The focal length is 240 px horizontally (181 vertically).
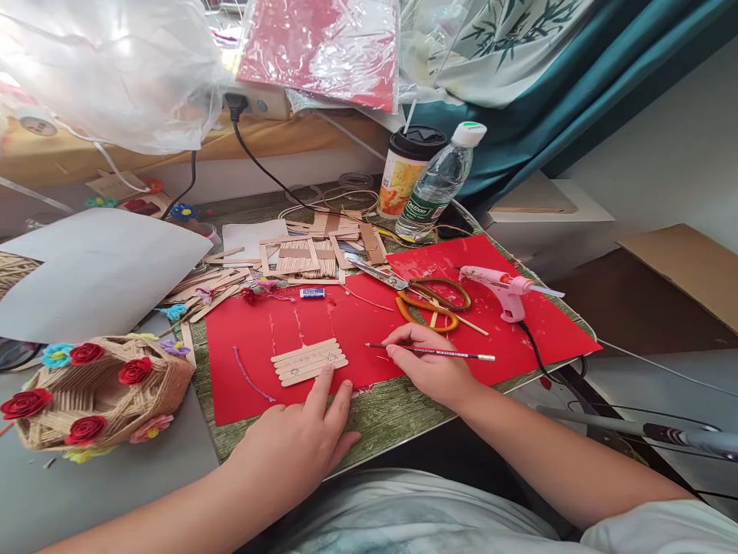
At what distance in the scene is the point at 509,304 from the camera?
38.0 cm

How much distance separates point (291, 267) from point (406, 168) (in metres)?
0.26

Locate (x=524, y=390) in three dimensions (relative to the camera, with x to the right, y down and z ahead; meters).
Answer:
(0.598, 0.589, 0.998)

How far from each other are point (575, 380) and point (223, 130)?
152.9 centimetres

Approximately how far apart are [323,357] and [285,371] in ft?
0.17

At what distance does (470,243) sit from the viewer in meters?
0.48

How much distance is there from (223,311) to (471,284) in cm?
40.1

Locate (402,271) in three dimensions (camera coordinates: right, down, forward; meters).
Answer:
(0.055, -0.011, 0.426)

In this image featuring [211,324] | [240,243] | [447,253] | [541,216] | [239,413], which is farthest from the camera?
[541,216]

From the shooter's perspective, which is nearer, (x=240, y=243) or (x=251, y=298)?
(x=251, y=298)

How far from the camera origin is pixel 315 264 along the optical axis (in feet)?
1.28

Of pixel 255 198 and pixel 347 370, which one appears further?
pixel 255 198

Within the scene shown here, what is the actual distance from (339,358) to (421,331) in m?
0.12

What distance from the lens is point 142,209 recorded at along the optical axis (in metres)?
0.33

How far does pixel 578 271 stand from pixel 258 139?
0.94 metres

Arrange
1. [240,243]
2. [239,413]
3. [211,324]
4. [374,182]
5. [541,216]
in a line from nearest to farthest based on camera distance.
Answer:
[239,413], [211,324], [240,243], [374,182], [541,216]

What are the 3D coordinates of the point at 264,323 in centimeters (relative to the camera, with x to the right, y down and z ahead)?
(-15.5, 9.1, 34.1)

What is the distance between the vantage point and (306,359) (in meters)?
0.32

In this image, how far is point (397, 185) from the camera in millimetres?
410

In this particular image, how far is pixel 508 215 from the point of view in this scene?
638 mm

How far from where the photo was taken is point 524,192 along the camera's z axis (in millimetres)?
704

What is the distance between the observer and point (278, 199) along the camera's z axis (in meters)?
0.49
